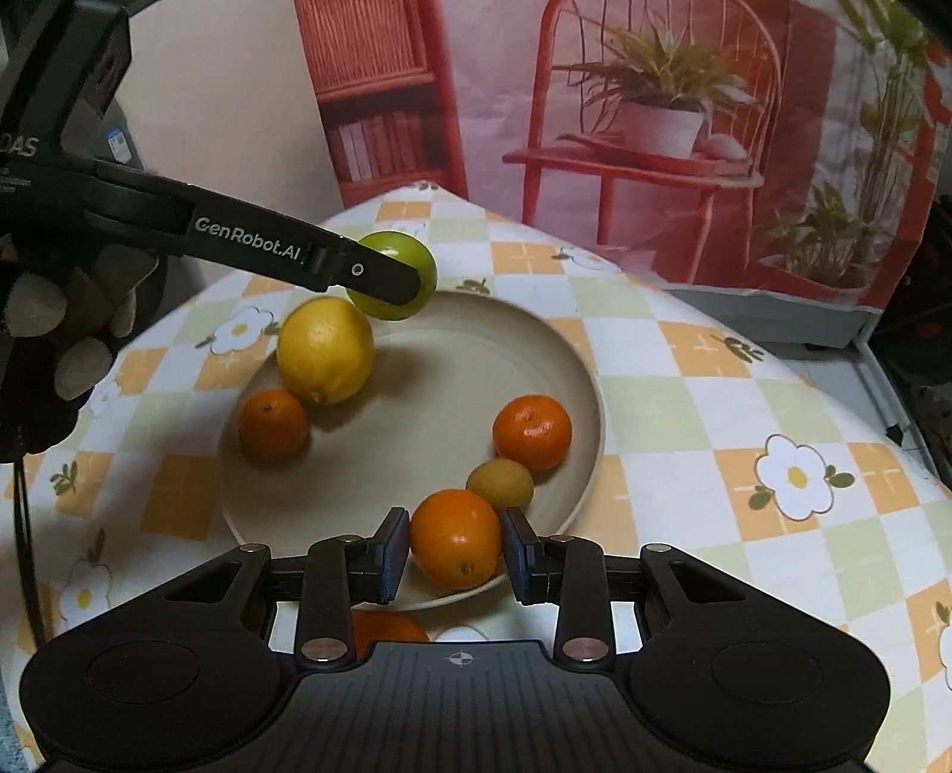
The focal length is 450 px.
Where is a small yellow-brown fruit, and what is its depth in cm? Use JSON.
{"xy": [498, 483], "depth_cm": 18.6}
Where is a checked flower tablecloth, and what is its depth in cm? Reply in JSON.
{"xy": [774, 417], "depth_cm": 22.2}
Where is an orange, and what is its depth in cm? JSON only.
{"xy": [454, 537], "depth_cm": 13.4}
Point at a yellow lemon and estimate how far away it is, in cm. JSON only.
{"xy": [326, 349], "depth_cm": 22.1}
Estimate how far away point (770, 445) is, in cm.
21.0
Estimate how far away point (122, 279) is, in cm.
12.7
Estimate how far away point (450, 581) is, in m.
0.14
